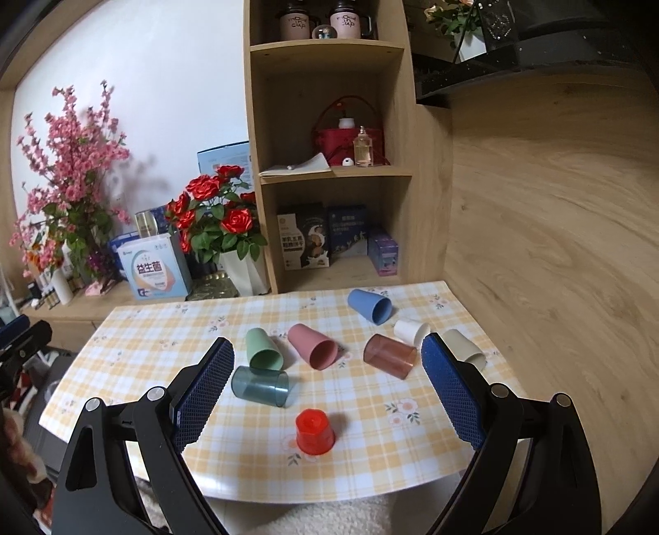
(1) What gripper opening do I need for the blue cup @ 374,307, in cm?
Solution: 6.5 centimeters
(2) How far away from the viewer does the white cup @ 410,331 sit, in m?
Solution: 0.514 meters
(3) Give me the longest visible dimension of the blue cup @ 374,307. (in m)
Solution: 0.119 meters
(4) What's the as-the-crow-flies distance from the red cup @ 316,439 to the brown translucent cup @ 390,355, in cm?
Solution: 21.4 centimeters
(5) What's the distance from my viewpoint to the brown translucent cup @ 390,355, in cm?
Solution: 45.8 centimeters
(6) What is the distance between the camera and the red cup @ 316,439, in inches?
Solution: 12.4 inches
